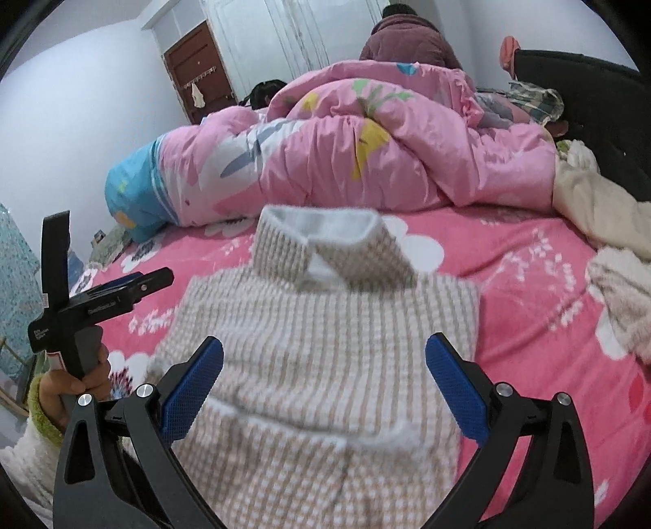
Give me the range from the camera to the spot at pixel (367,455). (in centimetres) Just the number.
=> 17.5
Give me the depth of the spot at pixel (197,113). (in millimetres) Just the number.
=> 2243
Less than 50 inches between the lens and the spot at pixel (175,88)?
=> No.
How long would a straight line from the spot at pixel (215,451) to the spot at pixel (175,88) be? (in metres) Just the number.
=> 3.361
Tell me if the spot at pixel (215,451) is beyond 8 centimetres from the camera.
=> Yes.
